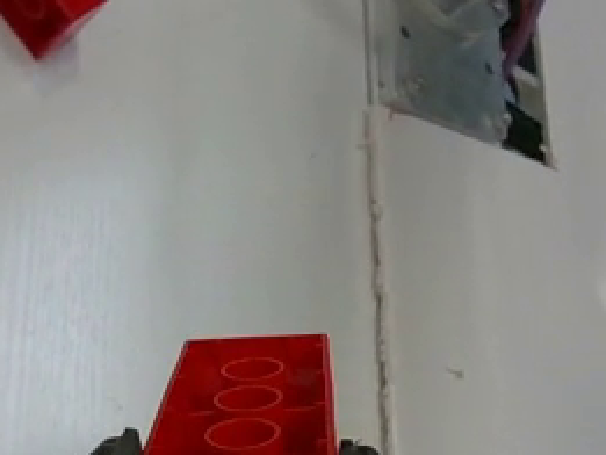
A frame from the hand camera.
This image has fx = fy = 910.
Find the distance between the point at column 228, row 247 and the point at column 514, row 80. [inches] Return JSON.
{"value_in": 8.7}
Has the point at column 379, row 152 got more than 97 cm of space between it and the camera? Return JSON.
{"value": false}
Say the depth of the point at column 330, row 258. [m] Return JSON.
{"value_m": 0.386}
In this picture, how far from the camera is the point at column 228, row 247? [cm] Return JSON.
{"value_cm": 35.4}
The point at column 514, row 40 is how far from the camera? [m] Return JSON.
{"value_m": 0.500}
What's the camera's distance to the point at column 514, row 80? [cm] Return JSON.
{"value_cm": 50.2}
